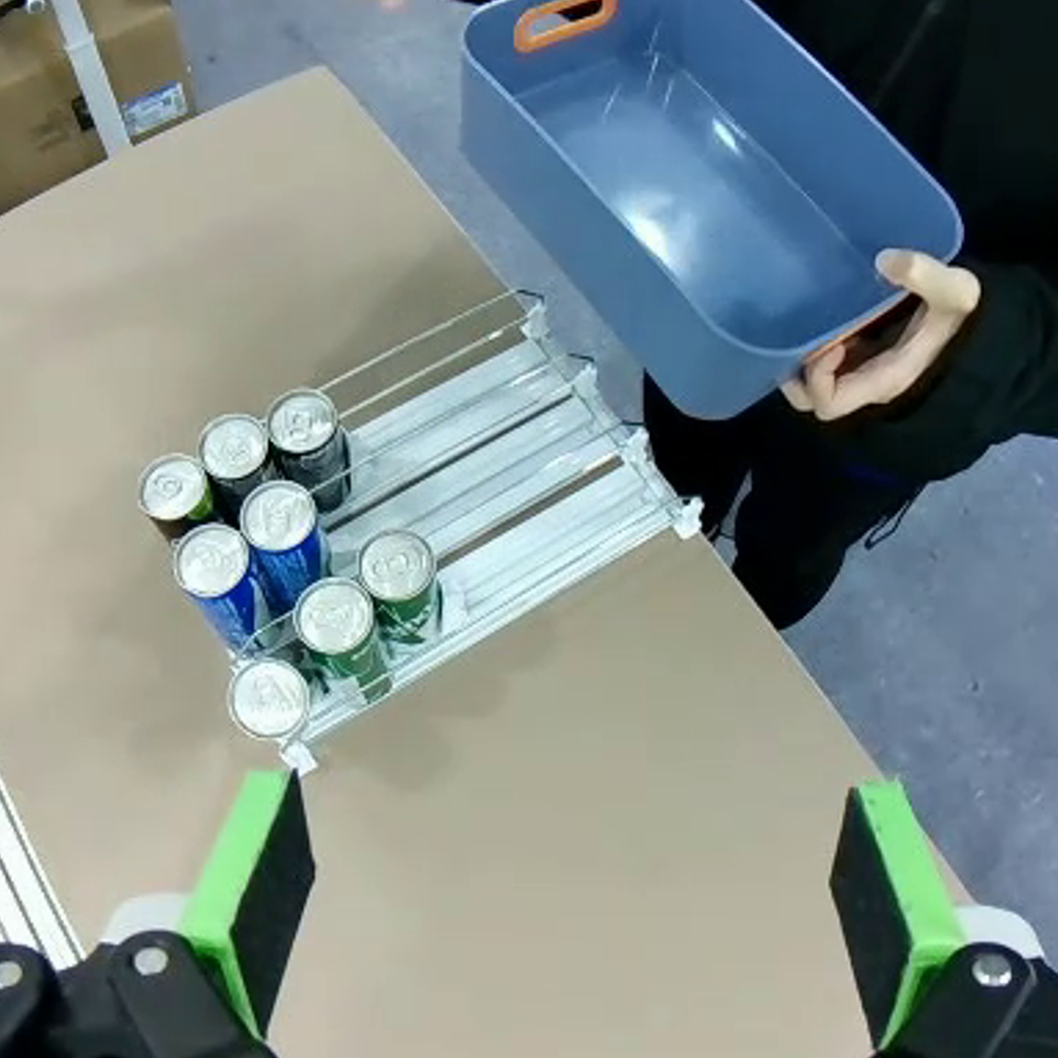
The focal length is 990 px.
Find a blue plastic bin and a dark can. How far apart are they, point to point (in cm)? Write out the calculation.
Blue plastic bin: at (683, 156), depth ≈ 65.8 cm
Dark can: at (310, 437), depth ≈ 69.1 cm
Gap in the image plane ≈ 32.9 cm
Depth gap = 69.1 - 65.8 = 3.3 cm
Total distance = sqrt(gap in the image plane^2 + depth gap^2) = sqrt(32.9^2 + 3.3^2) = 33.1 cm
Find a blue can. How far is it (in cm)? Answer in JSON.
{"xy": [216, 567], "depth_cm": 62.8}
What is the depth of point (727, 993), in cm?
66.9
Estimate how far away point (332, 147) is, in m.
0.962
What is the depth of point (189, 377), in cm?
84.5
